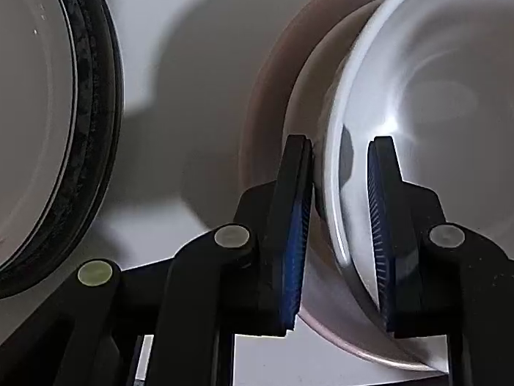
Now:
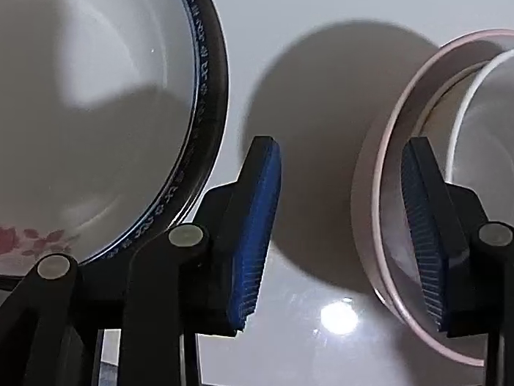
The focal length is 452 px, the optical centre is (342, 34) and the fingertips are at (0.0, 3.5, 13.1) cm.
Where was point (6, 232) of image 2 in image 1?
out of view
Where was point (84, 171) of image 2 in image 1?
[7, 177]
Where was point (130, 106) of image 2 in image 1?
[34, 102]
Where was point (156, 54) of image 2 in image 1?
[47, 51]
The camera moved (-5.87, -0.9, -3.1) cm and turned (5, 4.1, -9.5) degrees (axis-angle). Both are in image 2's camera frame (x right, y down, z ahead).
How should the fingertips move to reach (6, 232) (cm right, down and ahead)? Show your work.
In image 1: out of view, so can't triangulate
Depth by eye ≈ 13.8 cm
Right of the camera ≈ -14.2 cm
Down from the camera ≈ 8.4 cm
Offset = (right, down, depth) − fingertips = (-14.2, 8.4, 13.8) − (0.0, 3.5, 13.1) = (-14.2, 4.9, 0.7) cm
Between the fingers? no
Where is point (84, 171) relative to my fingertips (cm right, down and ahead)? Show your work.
In image 1: (7, 177)
Lens distortion: too large to triangulate
Depth by eye ≈ 17.5 cm
Right of the camera ≈ -11.8 cm
Down from the camera ≈ 6.2 cm
Offset = (right, down, depth) − fingertips = (-11.8, 6.2, 17.5) − (0.0, 3.5, 13.1) = (-11.8, 2.7, 4.4) cm
Between the fingers? no
